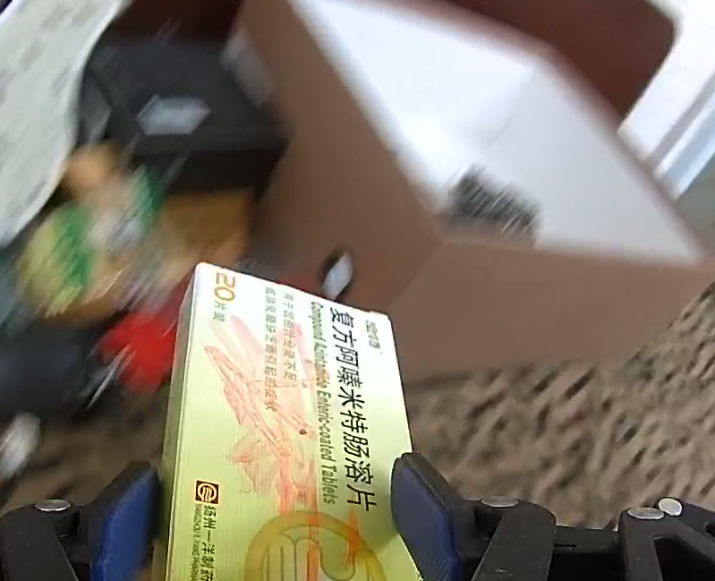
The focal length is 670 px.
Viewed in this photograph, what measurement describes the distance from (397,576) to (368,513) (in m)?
0.02

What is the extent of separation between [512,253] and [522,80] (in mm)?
358

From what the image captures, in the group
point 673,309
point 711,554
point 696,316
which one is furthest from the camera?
point 696,316

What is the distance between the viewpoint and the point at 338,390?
163 millimetres

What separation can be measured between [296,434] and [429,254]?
0.15 meters

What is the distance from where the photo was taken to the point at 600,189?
547mm

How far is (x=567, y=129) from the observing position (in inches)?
22.58

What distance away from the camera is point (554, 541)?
0.09 meters

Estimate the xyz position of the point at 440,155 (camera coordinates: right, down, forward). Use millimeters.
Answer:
(76, -121, 591)

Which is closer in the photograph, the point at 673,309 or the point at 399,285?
the point at 399,285

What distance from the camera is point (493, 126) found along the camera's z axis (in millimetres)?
634

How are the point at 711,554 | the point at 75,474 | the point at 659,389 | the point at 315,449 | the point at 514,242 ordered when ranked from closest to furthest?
the point at 711,554 < the point at 315,449 < the point at 75,474 < the point at 514,242 < the point at 659,389

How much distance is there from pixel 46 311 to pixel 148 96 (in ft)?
0.46

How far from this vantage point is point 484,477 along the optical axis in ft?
1.15

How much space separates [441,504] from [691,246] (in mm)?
439

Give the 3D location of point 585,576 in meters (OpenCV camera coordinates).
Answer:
(0.037, 0.044, 0.095)

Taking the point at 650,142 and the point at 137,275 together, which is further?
the point at 650,142

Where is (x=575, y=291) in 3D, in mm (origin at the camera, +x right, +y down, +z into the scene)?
(124, 0, 365)

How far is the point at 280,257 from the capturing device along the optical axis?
37.2 cm

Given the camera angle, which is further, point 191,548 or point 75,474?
point 75,474

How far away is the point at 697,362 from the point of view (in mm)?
606

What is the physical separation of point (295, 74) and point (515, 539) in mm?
327

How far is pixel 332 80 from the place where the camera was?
34.2 cm
